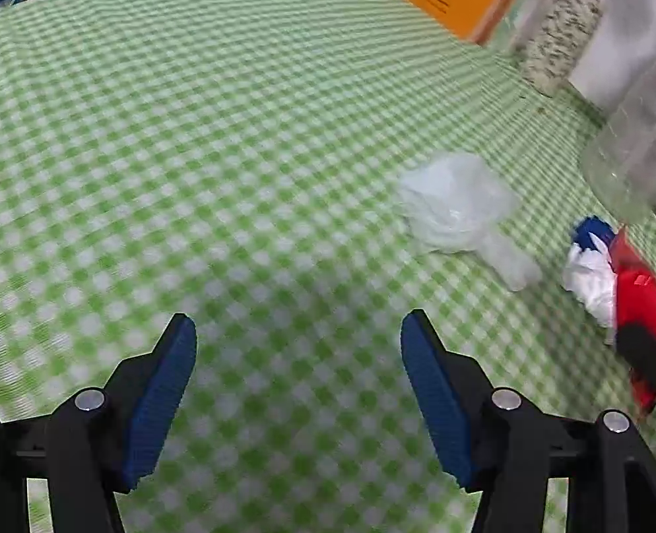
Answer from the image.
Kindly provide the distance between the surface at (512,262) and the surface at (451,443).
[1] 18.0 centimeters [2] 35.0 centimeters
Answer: [1] 18.0 centimeters
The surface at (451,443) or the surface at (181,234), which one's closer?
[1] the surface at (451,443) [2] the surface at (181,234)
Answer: [1] the surface at (451,443)
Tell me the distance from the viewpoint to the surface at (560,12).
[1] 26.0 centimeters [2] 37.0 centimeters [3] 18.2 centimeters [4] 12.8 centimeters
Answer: [2] 37.0 centimeters
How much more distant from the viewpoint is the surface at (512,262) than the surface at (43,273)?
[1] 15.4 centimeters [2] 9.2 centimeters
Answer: [2] 9.2 centimeters
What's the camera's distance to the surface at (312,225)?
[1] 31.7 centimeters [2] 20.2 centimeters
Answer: [2] 20.2 centimeters
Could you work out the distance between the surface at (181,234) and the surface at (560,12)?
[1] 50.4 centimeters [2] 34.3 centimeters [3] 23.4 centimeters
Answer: [1] 50.4 centimeters
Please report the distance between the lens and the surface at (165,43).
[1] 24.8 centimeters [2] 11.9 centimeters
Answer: [1] 24.8 centimeters
